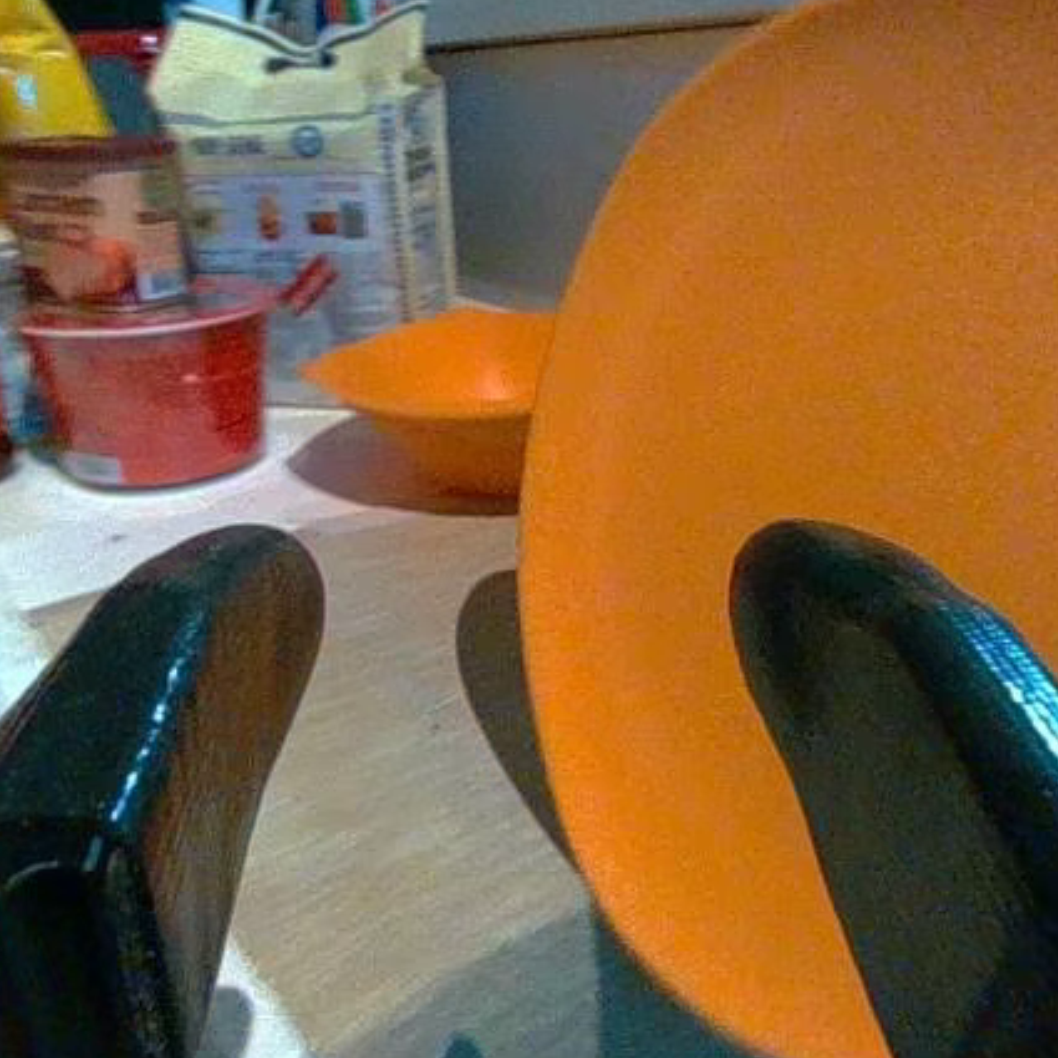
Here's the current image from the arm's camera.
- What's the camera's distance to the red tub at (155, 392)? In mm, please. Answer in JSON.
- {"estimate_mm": 483}
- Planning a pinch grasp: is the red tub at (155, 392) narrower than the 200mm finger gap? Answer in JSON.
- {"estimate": true}
